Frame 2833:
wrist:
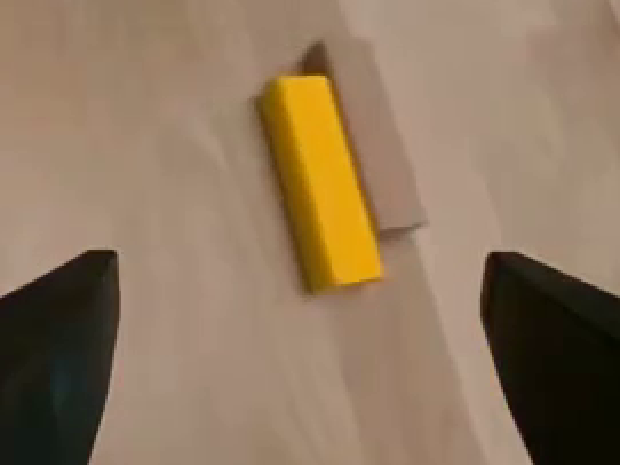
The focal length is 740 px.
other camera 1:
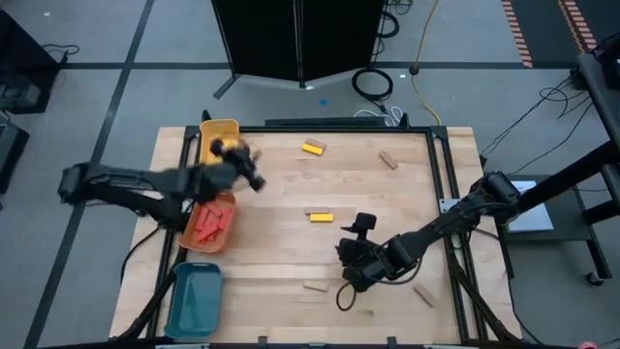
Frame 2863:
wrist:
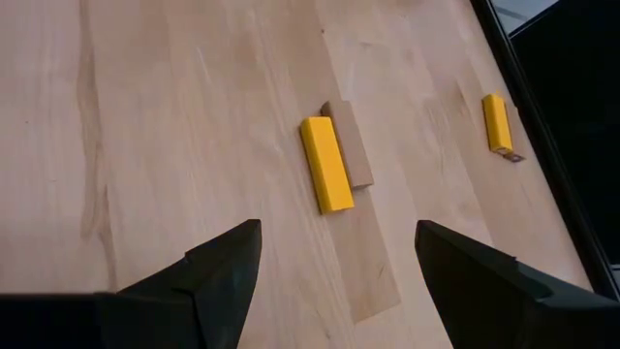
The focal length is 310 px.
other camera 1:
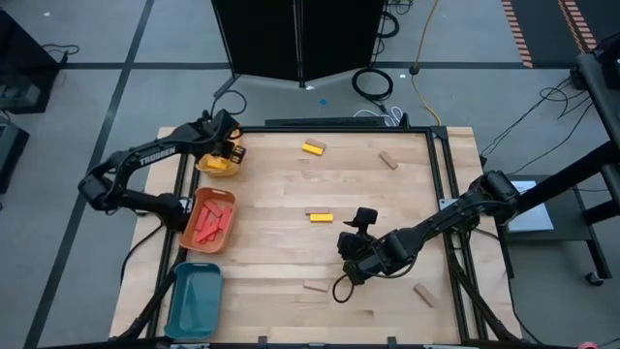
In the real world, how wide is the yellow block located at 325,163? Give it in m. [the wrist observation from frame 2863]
Around 0.027 m across.
